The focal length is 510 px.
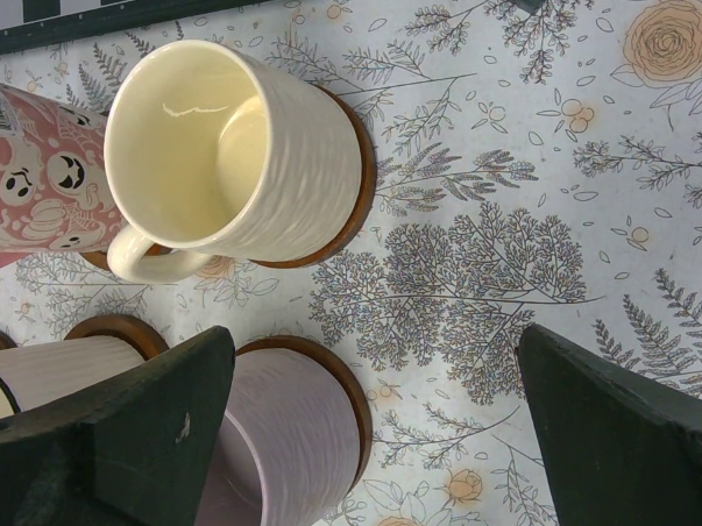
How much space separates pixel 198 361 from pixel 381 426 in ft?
0.622

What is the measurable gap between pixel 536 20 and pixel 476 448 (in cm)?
22.8

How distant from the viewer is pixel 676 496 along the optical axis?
67mm

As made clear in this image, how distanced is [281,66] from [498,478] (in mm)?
270

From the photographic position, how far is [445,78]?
0.896 feet

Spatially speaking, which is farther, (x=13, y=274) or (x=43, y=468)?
(x=13, y=274)

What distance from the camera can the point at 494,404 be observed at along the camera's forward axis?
0.265m

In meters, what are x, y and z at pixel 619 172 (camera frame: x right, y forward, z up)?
(0.132, 0.240, 0.044)

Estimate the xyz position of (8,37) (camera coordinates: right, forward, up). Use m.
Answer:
(-0.243, 0.372, 0.160)

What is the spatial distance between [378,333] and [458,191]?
9.1 cm

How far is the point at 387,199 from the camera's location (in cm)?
28.7

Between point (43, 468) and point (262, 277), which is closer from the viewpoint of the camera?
point (43, 468)

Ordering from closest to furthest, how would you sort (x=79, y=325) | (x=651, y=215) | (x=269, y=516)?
1. (x=269, y=516)
2. (x=651, y=215)
3. (x=79, y=325)

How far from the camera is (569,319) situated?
25.0cm

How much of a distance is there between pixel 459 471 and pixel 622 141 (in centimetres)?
19.3

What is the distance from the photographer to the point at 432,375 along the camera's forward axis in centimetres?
27.8

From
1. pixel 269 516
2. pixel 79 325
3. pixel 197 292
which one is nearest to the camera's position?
pixel 269 516

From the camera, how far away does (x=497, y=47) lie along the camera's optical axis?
262mm

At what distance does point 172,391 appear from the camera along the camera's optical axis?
0.108 meters

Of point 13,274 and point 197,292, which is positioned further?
point 13,274

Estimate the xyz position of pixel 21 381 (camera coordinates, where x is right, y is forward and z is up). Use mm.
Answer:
(-167, 262, -60)

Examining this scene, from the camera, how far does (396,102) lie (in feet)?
0.932

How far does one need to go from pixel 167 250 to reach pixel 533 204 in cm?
22.2
